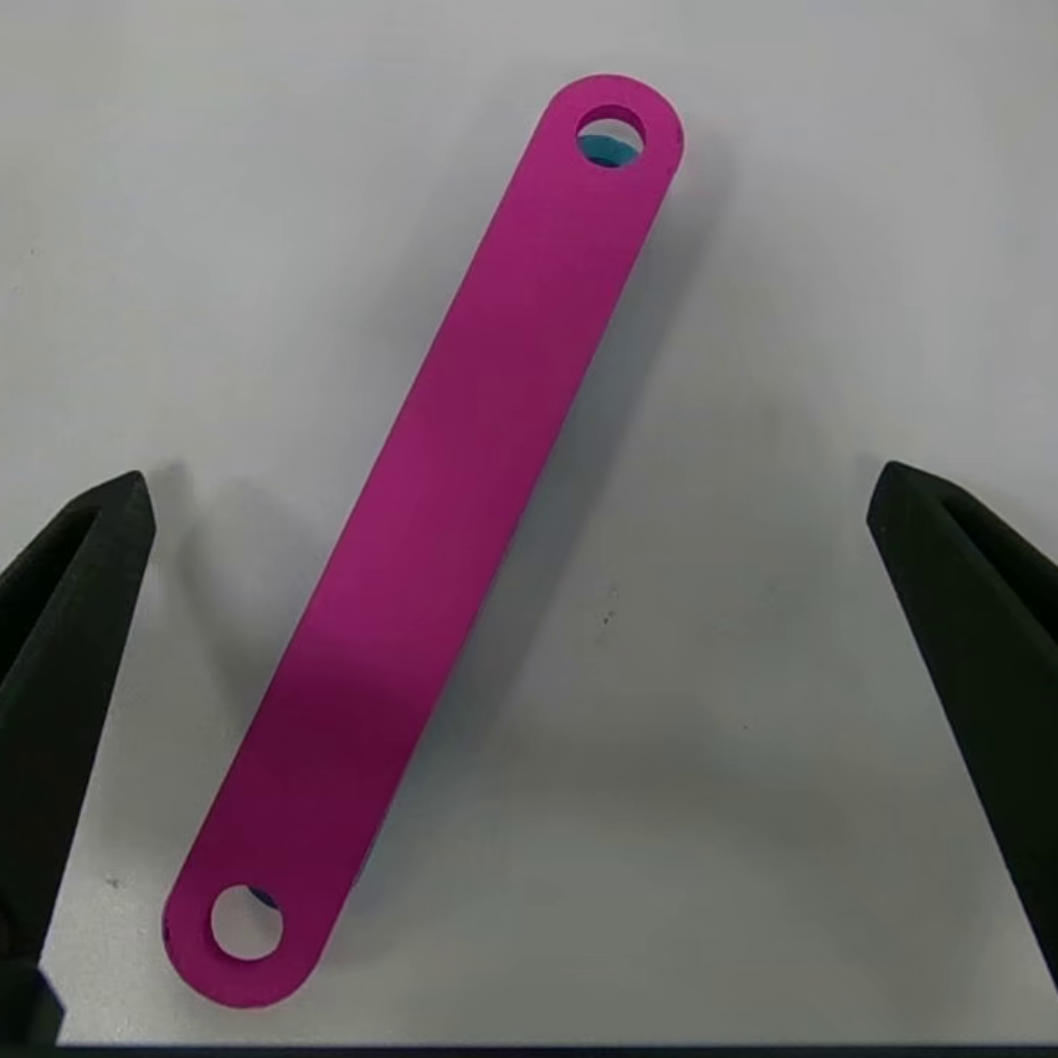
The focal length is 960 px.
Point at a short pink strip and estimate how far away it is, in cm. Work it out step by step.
Position in the image: (431, 545)
Endpoints: (210, 1000), (639, 83)
Size in pixels = √((639 − 210)² + (1000 − 83)²) = 1012 px
Real size ≈ 13.2 cm
Distance = focal length × real size ÷ size in pixels = 960 × 13.2 ÷ 1012 = 12.5 cm
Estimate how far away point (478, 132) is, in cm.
14.5
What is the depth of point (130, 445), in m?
0.138
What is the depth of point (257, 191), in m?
0.144
